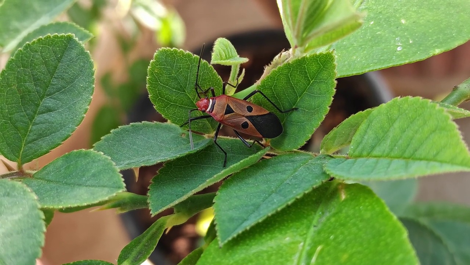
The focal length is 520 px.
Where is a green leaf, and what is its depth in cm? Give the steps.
Location: (198, 172)
Endpoints: (148, 196), (268, 148)
Size in pixels = √((268 − 148)² + (196 − 148)²) = 129 px
True size ≈ 2.2 cm
Depth = focal length × true size ÷ size in pixels = 520 × 2.2 ÷ 129 = 8.9 cm
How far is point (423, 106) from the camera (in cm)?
7.7
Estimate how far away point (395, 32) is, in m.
0.10
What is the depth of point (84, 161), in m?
0.08
